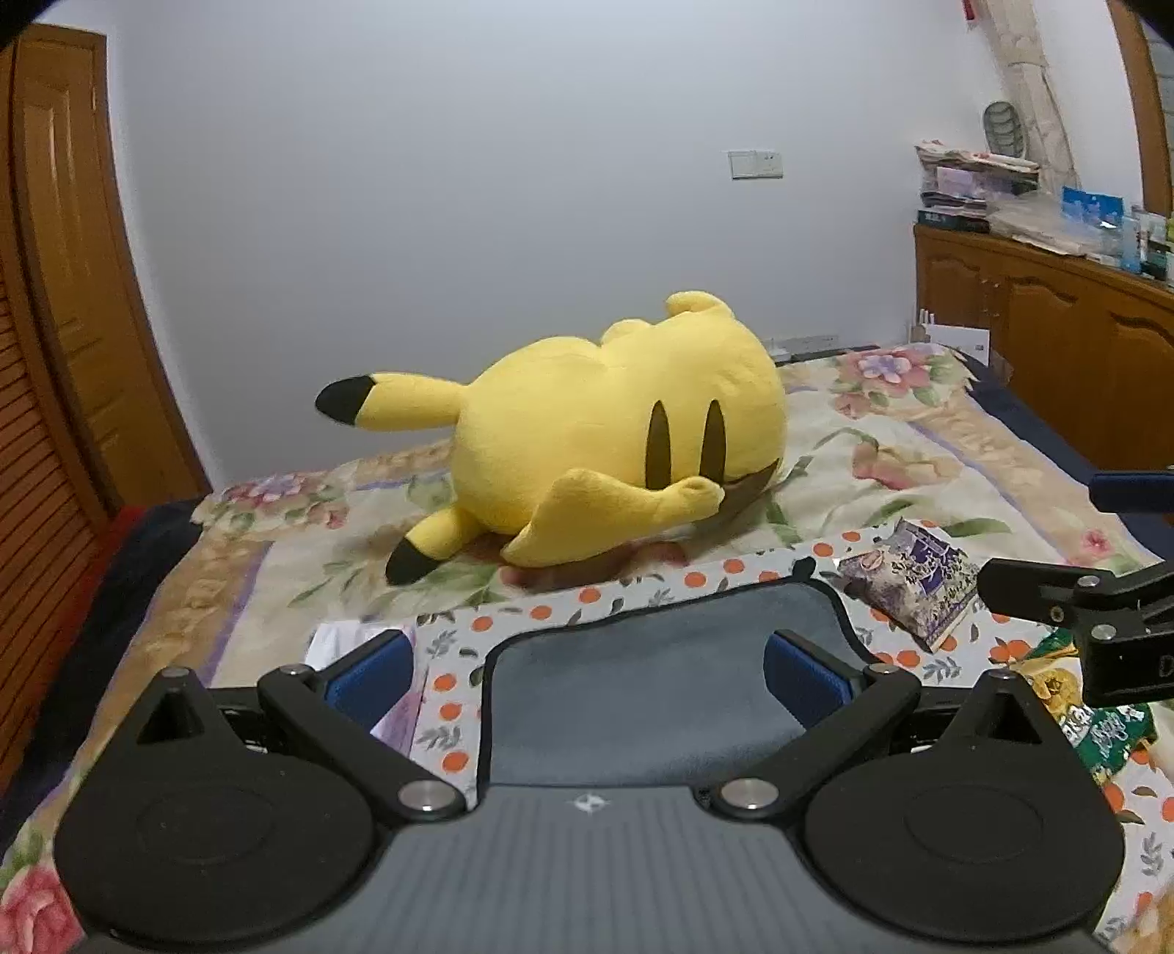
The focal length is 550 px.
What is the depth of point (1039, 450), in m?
0.631
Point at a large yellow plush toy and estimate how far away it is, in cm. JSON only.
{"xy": [609, 433], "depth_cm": 56.2}
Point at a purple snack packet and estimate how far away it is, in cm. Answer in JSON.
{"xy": [917, 580], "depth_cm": 41.6}
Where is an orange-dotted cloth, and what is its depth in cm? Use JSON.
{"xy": [587, 602], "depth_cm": 51.9}
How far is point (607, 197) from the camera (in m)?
1.383
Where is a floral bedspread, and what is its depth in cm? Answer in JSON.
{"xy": [917, 440], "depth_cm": 71.3}
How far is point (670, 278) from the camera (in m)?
1.524
